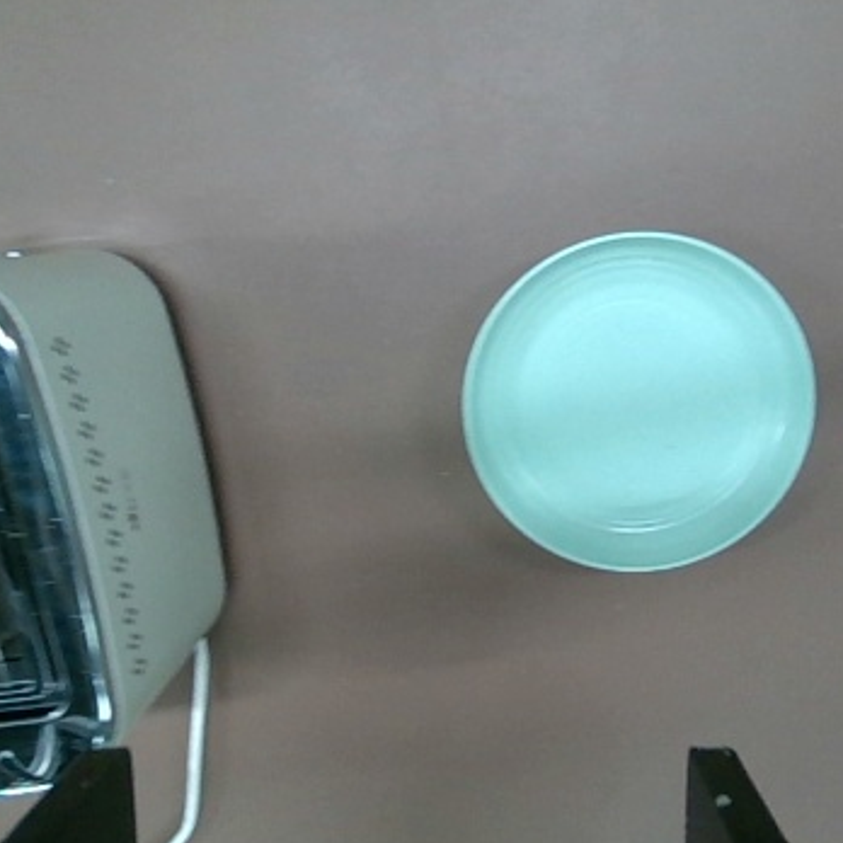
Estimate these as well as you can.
[INFO] the pale mint-green plate at column 640, row 379 z-depth: 0.55 metres
[INFO] the toaster at column 6, row 391 L-R distance from jaws: 0.19 metres to the left
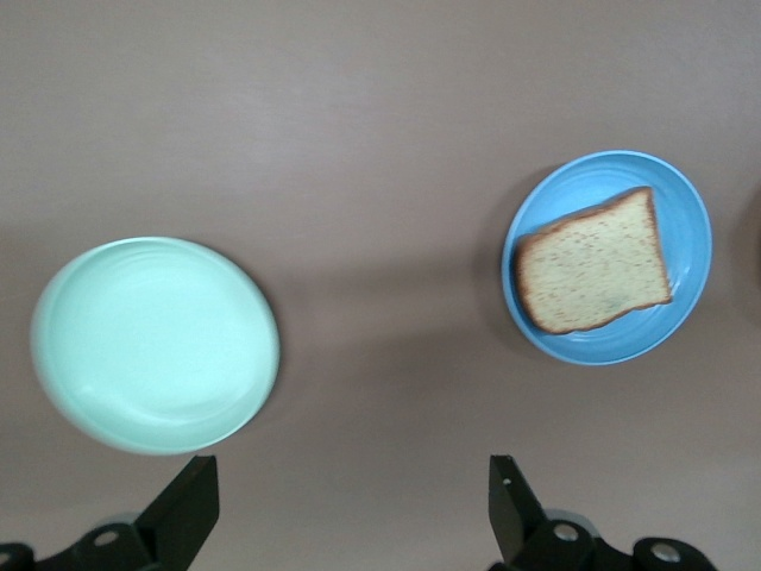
[INFO] the mint-green plate at column 157, row 345 z-depth: 0.42 metres
[INFO] the mint-green plate at column 157, row 345 L-R distance from jaws: 0.20 metres to the left
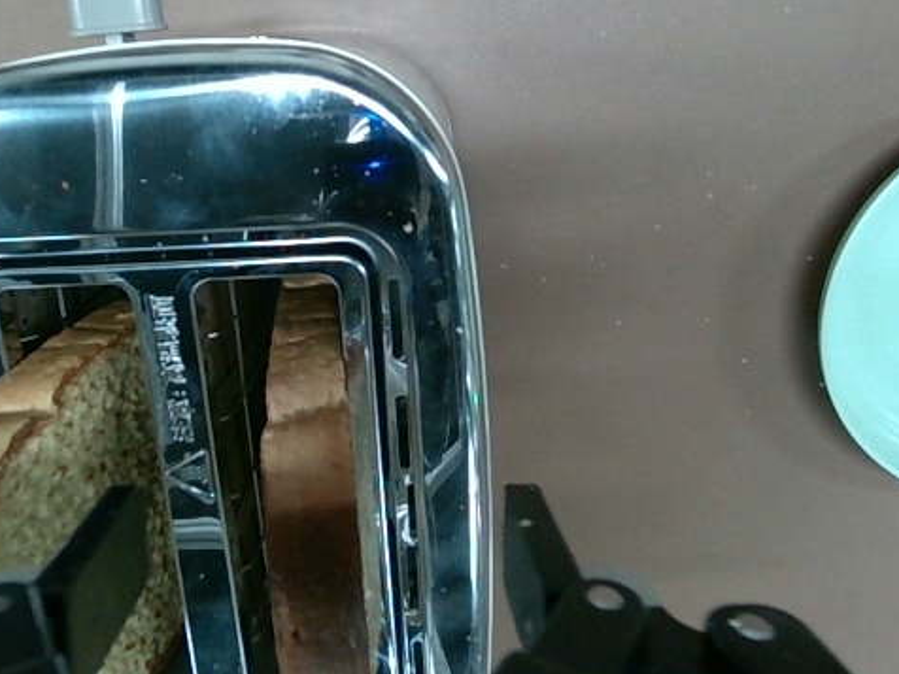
[INFO] the mint-green plate at column 896, row 301 z-depth: 0.35 metres
[INFO] the mint-green plate at column 896, row 301 L-R distance from jaws: 0.26 metres to the right
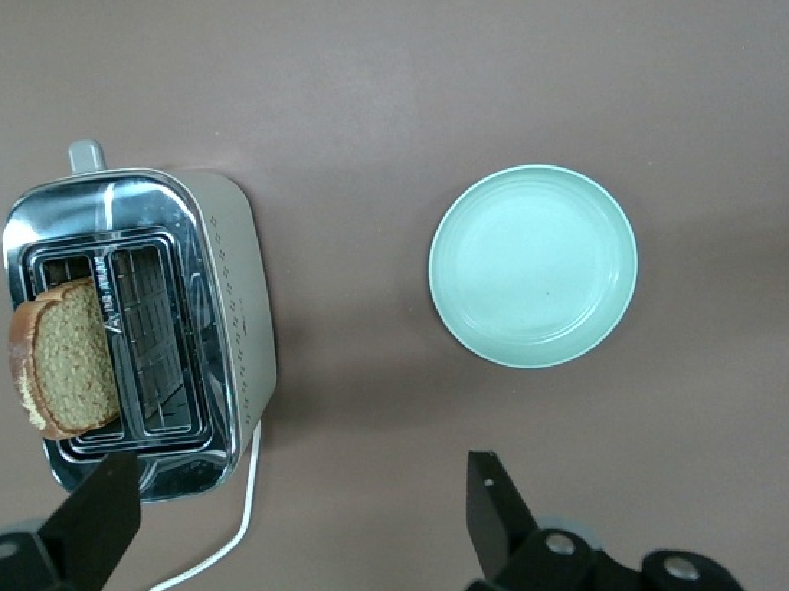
[INFO] the slice at column 58, row 347 z-depth: 0.38 metres
[INFO] the toaster at column 164, row 242 L-R distance from jaws: 0.11 metres to the left
